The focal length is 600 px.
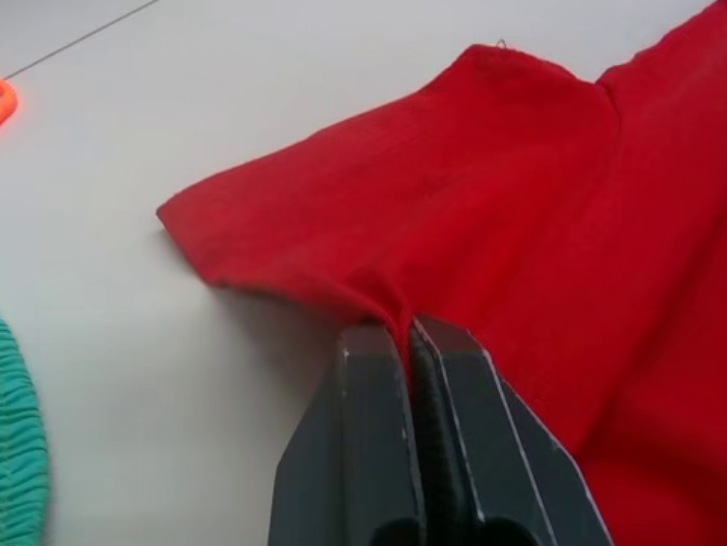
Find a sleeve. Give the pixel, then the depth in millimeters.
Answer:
(377, 227), 132 millimeters

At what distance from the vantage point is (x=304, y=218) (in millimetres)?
143

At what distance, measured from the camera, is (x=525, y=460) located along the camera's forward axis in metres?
0.062

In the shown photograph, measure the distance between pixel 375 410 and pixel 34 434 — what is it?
3.34 inches

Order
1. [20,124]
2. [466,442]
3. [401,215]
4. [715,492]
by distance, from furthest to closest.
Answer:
[20,124], [401,215], [715,492], [466,442]

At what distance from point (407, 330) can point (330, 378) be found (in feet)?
0.054

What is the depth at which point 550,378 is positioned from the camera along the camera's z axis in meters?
0.105

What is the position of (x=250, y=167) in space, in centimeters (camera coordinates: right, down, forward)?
(-3.1, -2.9, 16.2)

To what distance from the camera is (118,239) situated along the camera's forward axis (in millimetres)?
168

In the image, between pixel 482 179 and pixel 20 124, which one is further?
pixel 20 124

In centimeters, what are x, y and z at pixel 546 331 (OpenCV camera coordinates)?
(3.4, 1.1, 11.2)

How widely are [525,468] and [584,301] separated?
0.213ft

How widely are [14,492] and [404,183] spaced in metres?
0.108

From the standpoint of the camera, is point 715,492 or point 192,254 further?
point 192,254

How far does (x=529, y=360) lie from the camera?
0.347 ft

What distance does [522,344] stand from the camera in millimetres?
108

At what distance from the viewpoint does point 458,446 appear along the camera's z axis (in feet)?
0.207

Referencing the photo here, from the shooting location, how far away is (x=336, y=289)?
0.101 m
